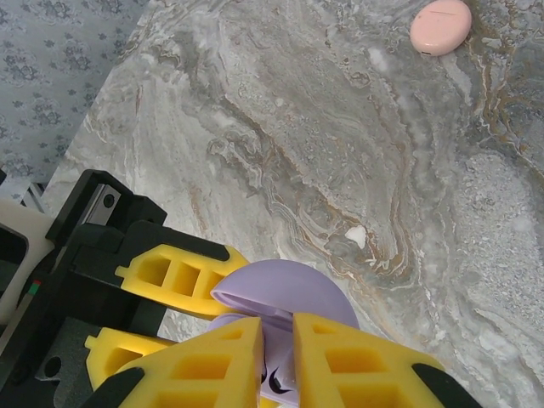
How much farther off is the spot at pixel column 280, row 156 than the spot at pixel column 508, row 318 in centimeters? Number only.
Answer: 13
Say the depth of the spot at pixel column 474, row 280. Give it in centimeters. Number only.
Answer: 26
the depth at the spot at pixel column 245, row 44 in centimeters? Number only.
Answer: 43
